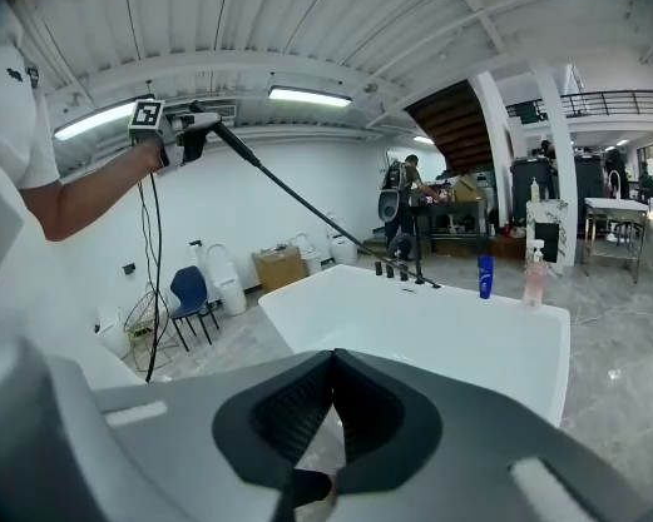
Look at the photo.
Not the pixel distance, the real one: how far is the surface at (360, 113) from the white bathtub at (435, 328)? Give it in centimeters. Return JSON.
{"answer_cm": 405.6}
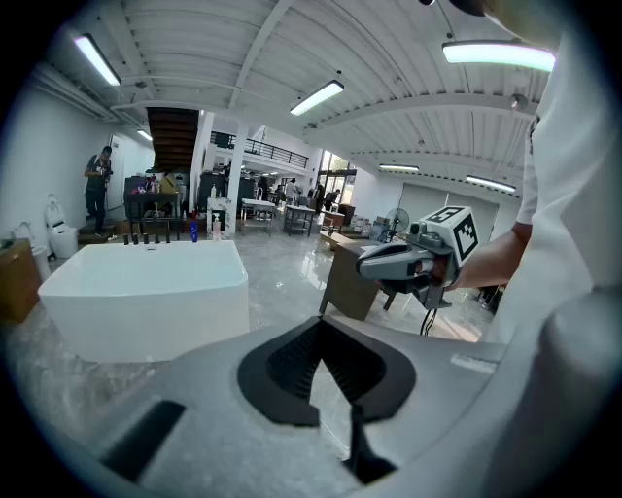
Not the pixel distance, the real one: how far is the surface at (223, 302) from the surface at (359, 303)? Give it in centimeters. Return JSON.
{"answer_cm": 103.2}
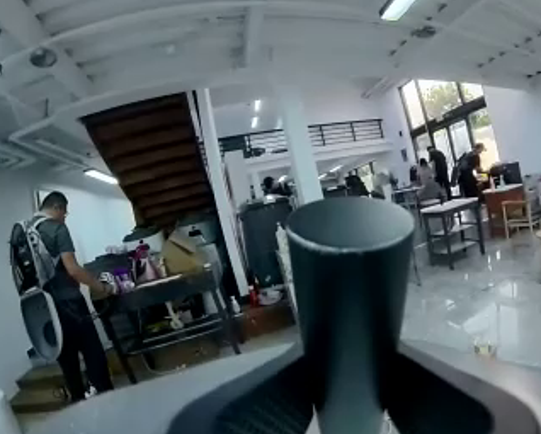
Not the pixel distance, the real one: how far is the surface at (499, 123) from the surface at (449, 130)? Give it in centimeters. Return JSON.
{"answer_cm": 138.7}
